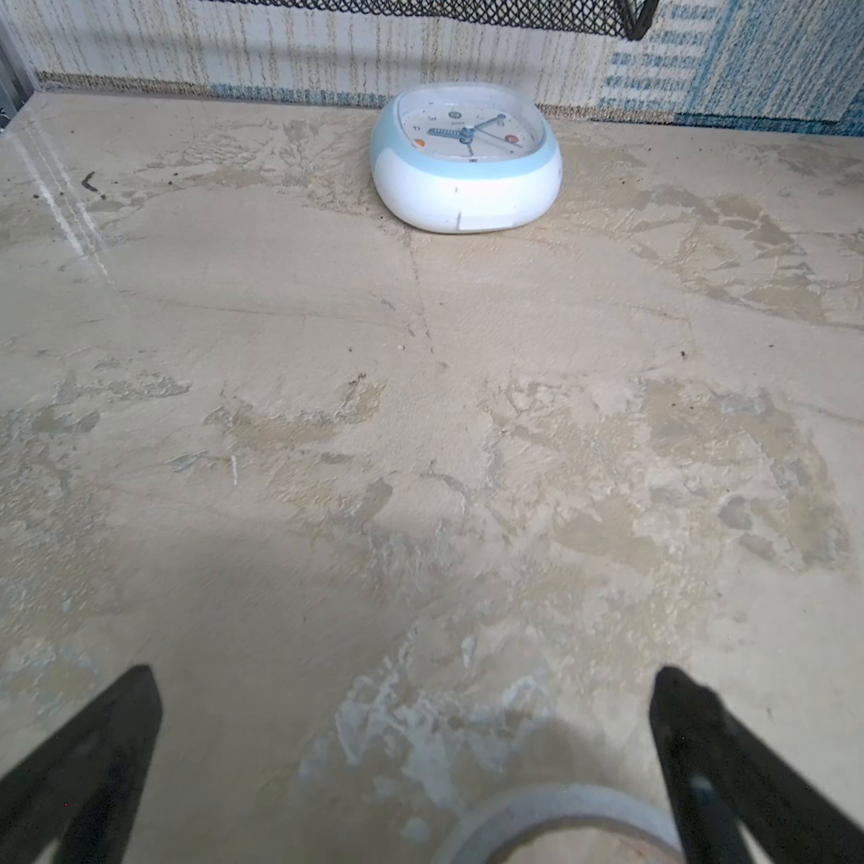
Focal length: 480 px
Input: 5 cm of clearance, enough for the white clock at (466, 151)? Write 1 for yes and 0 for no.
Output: 0
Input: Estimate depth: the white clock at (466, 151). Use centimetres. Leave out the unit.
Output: 25.8
